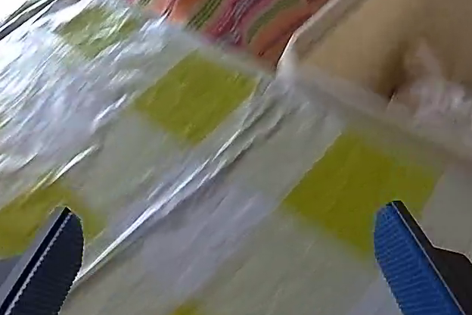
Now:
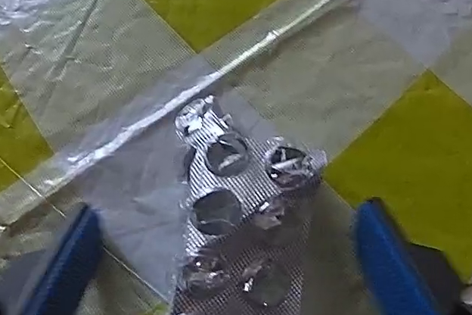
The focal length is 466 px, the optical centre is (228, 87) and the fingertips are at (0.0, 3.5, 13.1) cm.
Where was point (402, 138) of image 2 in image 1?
out of view
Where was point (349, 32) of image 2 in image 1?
[125, 276]
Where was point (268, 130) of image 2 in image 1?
out of view
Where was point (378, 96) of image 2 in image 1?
out of view
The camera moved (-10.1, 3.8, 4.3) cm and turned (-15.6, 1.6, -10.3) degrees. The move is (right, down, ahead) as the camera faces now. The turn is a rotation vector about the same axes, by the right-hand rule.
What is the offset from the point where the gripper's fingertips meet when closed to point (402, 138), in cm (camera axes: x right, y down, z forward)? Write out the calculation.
Same point in image 1: out of view, so can't triangulate
Estimated depth ≈ 13.6 cm
Right of the camera ≈ 5.4 cm
Down from the camera ≈ 1.6 cm
From the fingertips = (right, down, depth) - fingertips = (5.4, 1.6, 13.6) - (0.0, 3.5, 13.1) = (5.4, -1.9, 0.5) cm
Would the fingertips close on that exact spot? no
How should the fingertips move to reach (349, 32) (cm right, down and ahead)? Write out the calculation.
Same point in image 1: (125, 276)
Lens distortion: large, but it mostly cancels out here
With the camera's turn undone = (125, 276) rotated by (15.6, -1.6, 10.3) degrees = (99, 120)
Disparity in x = 99 - 349 = -250 px
Pixels from centre = 99 - 228 = -129 px
Depth = (focal length * move right - pixels from centre * move ahead) / disparity = (466 * (-10.1) - (-129) * 4.3) / (-250) = (-4706.6 - (-554.7)) / (-250) = -4151.9 / (-250) = 16.6 cm
Right of the camera ≈ 4.5 cm
Down from the camera ≈ -2.0 cm
From the fingertips = (right, down, depth) - fingertips = (4.5, -2.0, 16.6) - (0.0, 3.5, 13.1) = (4.5, -5.5, 3.5) cm
Would the fingertips close on that exact spot? no
